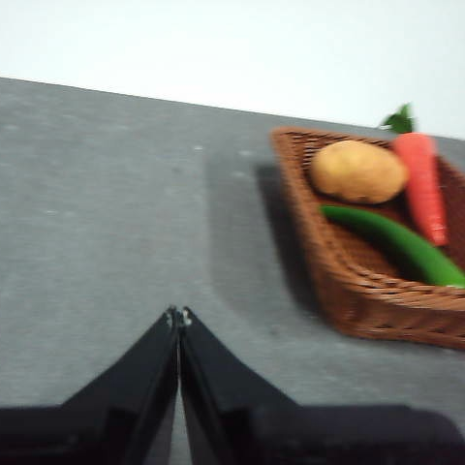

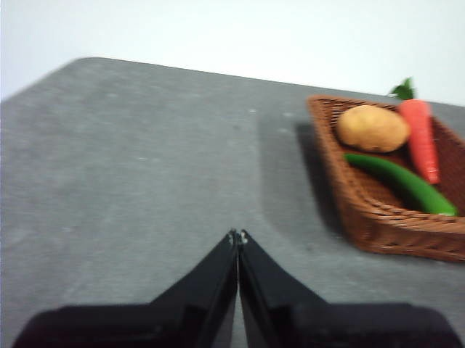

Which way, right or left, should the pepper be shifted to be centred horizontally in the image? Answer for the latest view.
Left.
